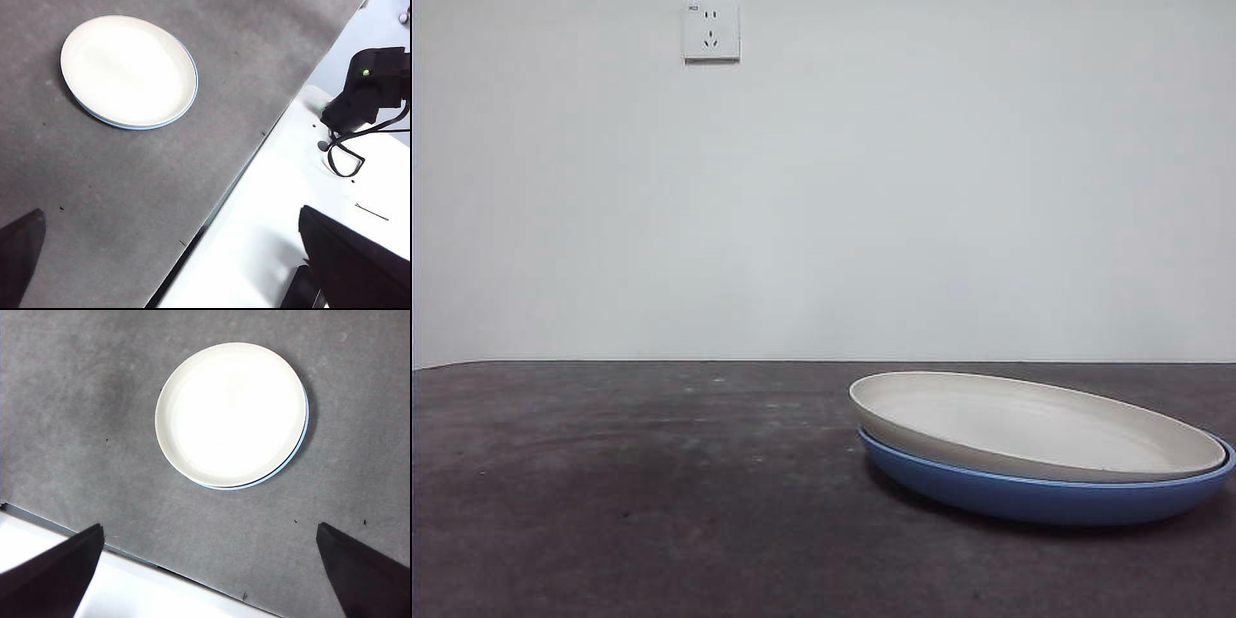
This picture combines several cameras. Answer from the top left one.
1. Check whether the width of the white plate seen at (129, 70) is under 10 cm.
No.
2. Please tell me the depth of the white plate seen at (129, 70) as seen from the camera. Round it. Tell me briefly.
The distance from the camera to the white plate seen at (129, 70) is 54 cm.
